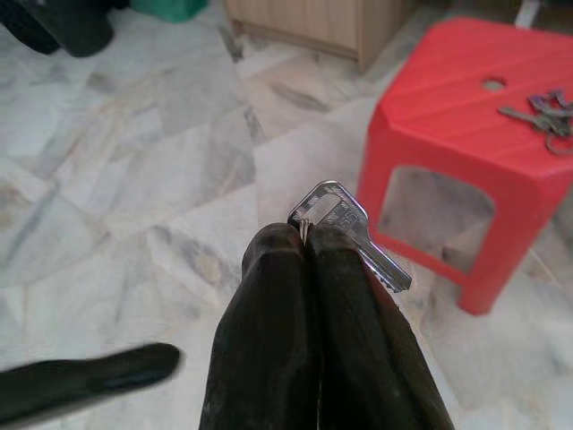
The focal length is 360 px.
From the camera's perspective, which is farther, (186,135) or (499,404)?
(186,135)

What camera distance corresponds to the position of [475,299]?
725mm

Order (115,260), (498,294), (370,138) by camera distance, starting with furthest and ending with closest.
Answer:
1. (115,260)
2. (498,294)
3. (370,138)

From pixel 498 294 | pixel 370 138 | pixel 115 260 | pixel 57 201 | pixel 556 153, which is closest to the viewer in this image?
pixel 556 153

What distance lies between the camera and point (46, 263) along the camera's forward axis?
1087mm

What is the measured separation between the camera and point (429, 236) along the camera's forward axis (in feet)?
2.903

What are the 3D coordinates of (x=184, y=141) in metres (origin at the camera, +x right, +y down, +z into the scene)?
(-0.331, -0.231, 1.202)

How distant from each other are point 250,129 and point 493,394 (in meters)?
0.936

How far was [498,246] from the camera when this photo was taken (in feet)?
1.853

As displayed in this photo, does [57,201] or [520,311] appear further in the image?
[57,201]

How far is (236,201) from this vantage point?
104.2cm

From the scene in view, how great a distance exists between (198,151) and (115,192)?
29.5 cm

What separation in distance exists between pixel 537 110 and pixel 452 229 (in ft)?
1.505

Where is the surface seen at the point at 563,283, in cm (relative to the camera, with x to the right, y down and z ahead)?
(60.9, 15.7, 78.0)

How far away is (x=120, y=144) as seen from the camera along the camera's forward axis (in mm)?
1266

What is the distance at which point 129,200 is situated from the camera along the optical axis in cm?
113.4

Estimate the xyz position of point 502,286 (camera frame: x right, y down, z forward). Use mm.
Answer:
(405, 138, 663)

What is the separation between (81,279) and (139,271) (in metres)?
0.185

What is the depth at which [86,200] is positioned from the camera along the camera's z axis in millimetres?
1178

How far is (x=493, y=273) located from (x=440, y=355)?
236mm

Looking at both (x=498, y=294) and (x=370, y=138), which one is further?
(x=498, y=294)

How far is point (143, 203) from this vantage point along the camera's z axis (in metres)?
1.113

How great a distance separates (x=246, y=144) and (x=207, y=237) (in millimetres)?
327
